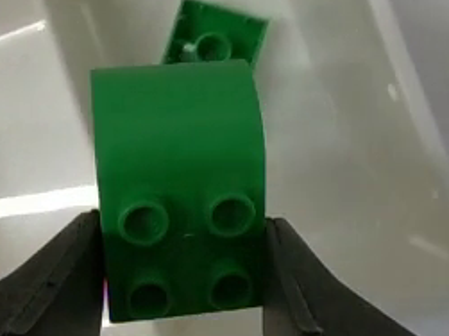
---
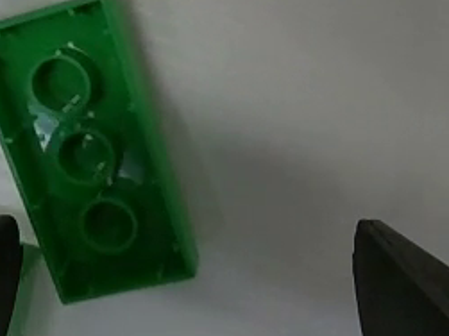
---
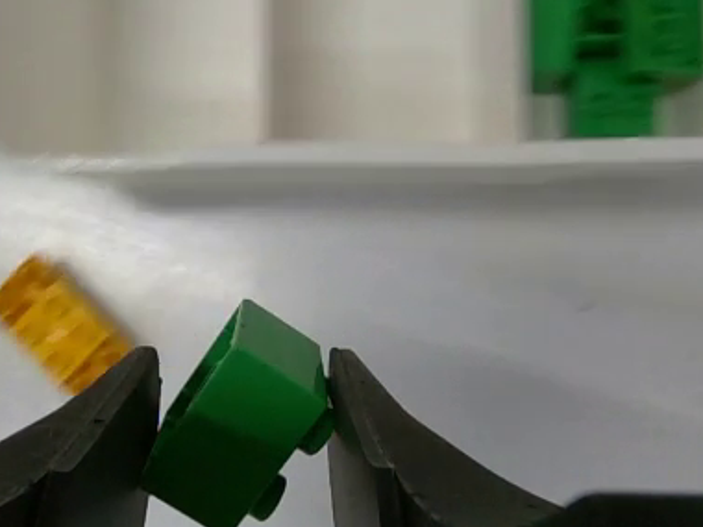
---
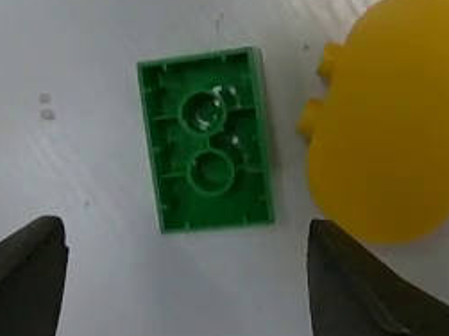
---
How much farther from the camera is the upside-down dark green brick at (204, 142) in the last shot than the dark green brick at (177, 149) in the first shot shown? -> 0.062 m
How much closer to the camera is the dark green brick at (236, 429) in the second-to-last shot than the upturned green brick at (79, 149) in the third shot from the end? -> 0.029 m
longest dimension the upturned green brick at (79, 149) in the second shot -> about 0.062 m
